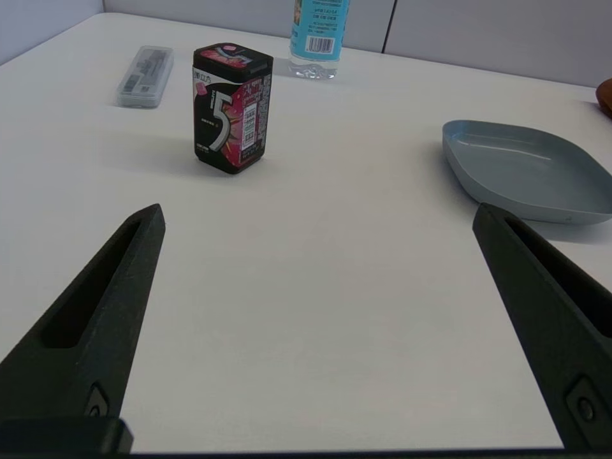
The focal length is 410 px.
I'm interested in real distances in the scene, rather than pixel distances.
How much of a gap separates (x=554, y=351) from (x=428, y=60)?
600 millimetres

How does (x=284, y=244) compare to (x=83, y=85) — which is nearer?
(x=284, y=244)

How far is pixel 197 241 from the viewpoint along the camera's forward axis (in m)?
0.250

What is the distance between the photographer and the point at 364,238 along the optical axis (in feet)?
0.904

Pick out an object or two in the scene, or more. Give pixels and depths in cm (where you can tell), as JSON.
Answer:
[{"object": "grey plate", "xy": [533, 173], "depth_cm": 37.5}, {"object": "dark gum box", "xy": [231, 106], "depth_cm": 27.3}, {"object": "clear case", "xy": [146, 76]}]

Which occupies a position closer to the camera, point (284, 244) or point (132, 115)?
point (284, 244)

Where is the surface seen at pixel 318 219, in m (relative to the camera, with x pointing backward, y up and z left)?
(-0.284, 0.007, -0.008)

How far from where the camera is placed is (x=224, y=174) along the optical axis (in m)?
0.309

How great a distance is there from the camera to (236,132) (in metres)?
0.285

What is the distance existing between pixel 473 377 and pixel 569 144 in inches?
11.12

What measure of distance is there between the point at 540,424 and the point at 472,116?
0.357 metres

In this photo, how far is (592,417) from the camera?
0.076m

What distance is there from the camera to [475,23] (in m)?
0.575

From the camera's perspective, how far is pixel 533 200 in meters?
0.340

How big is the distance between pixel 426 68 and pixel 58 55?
45.9cm

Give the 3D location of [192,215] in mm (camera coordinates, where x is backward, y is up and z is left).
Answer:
(-269, 9, 75)

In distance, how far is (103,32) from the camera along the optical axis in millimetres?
512
